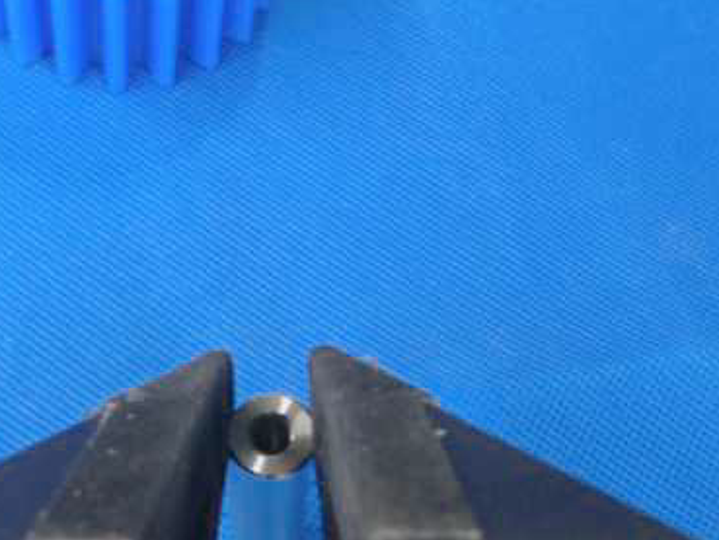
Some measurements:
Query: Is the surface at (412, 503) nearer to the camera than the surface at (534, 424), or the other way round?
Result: surface at (412, 503)
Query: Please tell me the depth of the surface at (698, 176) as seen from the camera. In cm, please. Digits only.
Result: 25.5
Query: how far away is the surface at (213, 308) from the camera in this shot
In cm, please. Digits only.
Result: 22.3
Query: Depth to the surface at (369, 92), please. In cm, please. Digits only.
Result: 25.3
